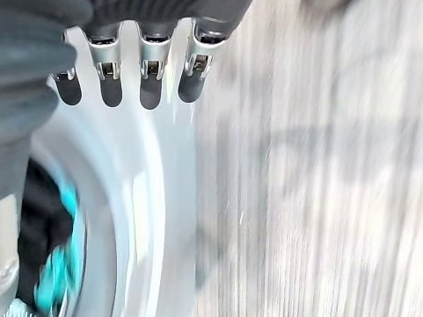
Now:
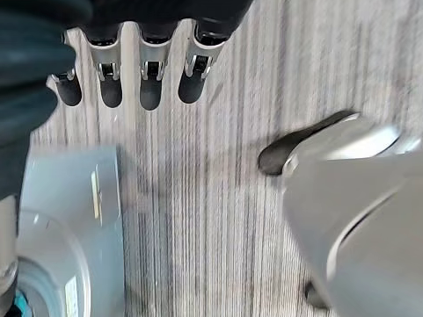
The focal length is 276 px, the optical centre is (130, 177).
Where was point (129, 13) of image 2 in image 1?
on the gripper
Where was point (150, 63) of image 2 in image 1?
on the gripper
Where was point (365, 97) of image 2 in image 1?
out of view
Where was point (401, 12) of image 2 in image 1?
out of view
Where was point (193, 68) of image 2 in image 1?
on the gripper
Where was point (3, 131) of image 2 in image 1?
on the gripper
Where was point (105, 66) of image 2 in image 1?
on the gripper
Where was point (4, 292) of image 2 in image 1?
on the gripper
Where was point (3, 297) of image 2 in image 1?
on the gripper
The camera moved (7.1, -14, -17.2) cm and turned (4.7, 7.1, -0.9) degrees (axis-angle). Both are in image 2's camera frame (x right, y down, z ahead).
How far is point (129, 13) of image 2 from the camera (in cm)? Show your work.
Match in image 1: it moves with the camera, so can't triangulate
Estimated depth ≈ 7.4 cm
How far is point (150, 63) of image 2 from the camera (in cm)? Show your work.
Match in image 1: it moves with the camera, so can't triangulate
Estimated depth ≈ 14.4 cm
